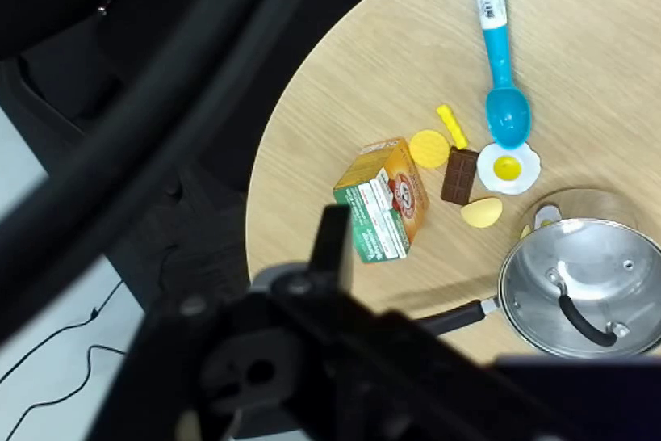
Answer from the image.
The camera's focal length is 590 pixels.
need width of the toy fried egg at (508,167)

About 6.9 cm.

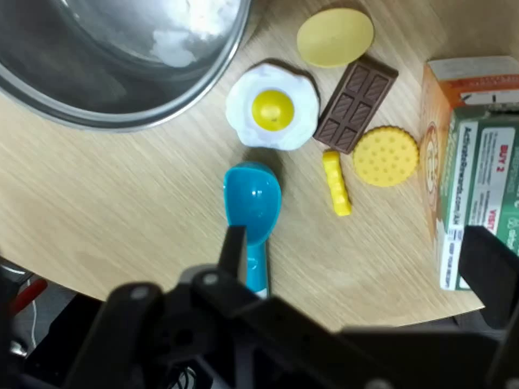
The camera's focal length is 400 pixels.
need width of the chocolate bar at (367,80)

About 3.1 cm.

